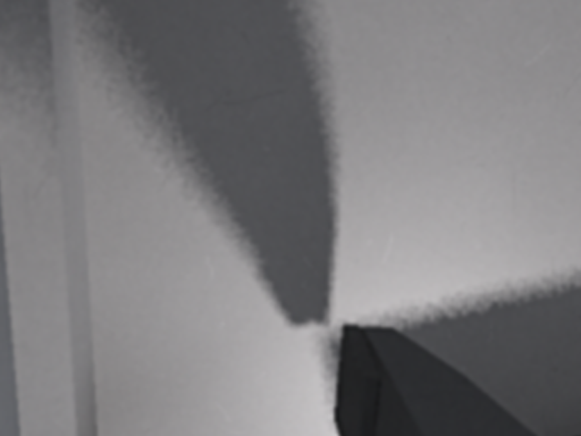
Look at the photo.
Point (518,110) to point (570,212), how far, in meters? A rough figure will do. About 0.02 m, straight-line.
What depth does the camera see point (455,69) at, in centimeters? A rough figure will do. Close to 14 cm.
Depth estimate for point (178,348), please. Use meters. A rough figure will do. That's 0.15 m.
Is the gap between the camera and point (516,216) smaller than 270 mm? Yep.
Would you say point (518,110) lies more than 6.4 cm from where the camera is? Yep.
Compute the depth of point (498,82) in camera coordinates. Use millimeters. I'd say 138 mm.
